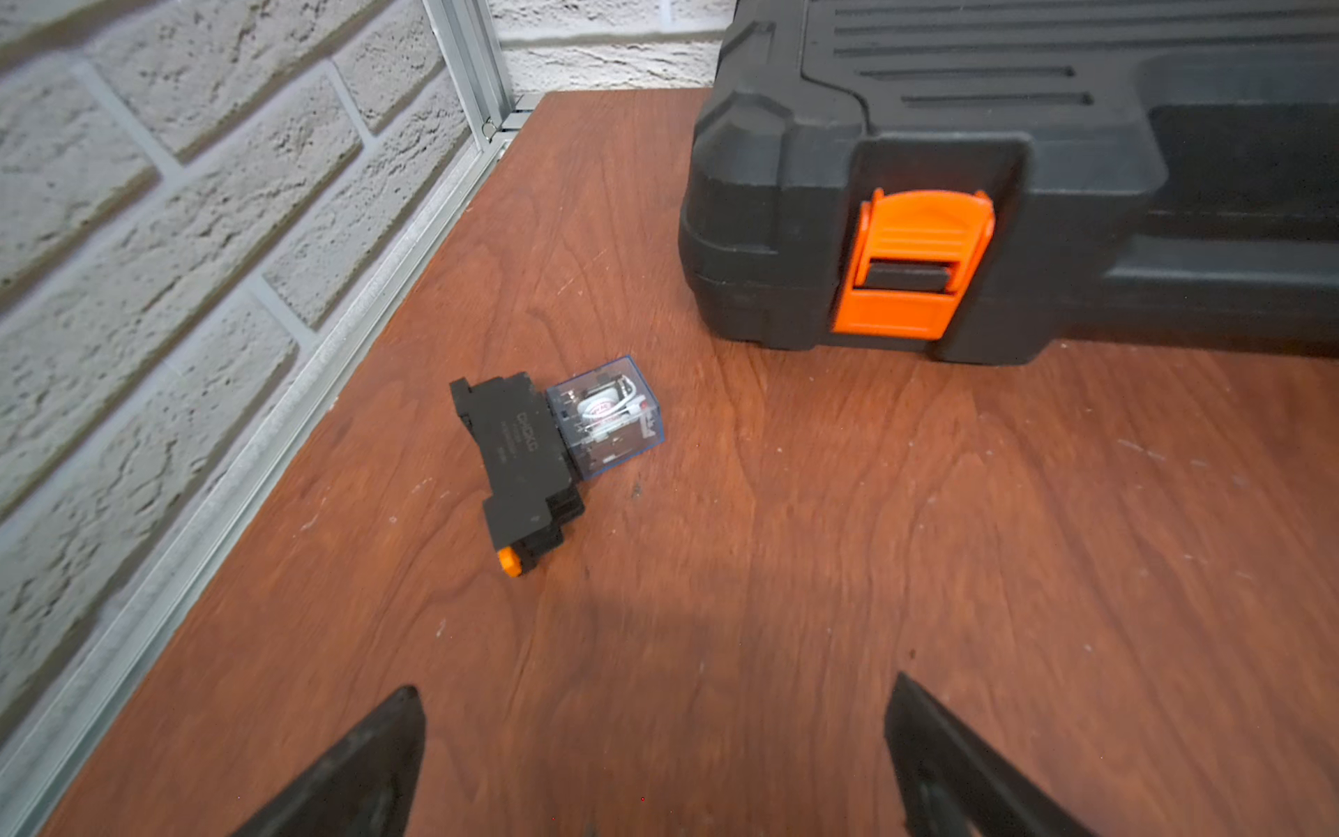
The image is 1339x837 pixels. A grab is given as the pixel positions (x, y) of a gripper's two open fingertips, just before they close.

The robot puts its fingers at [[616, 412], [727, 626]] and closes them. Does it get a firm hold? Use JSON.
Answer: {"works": false, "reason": "finger_hits_object"}

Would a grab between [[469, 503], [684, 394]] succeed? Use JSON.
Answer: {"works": true}

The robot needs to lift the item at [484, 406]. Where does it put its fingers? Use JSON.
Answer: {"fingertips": [[474, 500], [676, 393]]}

